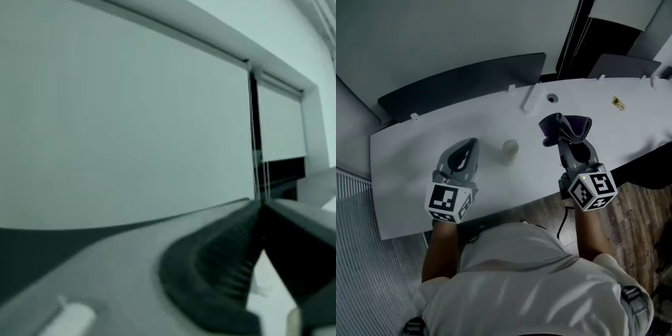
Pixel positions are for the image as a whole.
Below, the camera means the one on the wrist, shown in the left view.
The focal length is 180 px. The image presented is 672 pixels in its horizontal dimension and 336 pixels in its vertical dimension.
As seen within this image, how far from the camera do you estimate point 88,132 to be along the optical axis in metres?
0.622

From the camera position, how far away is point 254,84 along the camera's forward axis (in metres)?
1.033

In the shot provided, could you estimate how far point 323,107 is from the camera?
114.2cm

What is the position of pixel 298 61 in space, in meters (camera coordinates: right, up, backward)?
(0.965, 0.821, -0.962)

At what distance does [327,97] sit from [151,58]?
5.713 ft

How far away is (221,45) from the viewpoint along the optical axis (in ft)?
2.644

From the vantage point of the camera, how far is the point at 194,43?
75.1 cm

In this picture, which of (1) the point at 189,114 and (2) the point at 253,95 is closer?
(1) the point at 189,114

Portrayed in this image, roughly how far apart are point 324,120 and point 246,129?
0.992 meters

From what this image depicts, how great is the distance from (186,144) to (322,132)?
133.3 cm

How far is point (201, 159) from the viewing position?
2.619ft

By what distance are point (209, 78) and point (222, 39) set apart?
9.60 inches

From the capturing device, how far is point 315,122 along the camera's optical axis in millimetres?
1223

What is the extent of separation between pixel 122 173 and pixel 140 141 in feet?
0.415

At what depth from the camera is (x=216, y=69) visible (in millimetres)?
816

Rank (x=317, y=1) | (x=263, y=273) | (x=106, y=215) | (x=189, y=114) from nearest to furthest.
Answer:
(x=263, y=273) → (x=106, y=215) → (x=189, y=114) → (x=317, y=1)

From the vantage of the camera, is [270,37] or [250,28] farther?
[270,37]

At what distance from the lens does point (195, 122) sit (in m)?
0.780

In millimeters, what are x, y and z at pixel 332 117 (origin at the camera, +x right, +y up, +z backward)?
(1735, 455, -1321)

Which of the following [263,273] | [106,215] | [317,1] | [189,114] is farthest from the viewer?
[317,1]

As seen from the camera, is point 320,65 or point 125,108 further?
point 320,65

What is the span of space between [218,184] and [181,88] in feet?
1.545

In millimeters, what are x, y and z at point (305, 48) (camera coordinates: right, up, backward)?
(1198, 1099, -1057)
